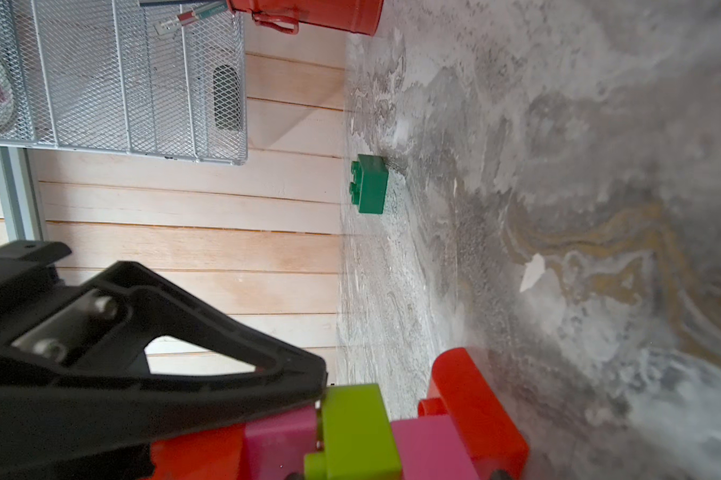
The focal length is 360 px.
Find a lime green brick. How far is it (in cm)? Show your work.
Pixel: (351, 474)
Edge pixels: (305, 472), (400, 468)
Size in pixels = sqrt((400 - 305)^2 + (472 - 468)^2) = 95 px
Real size: about 2.4 cm
Depth = focal length * real size / size in pixels = 360 * 2.4 / 95 = 9.1 cm
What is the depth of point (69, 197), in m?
0.51
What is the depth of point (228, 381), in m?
0.10
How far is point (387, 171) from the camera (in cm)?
26.5
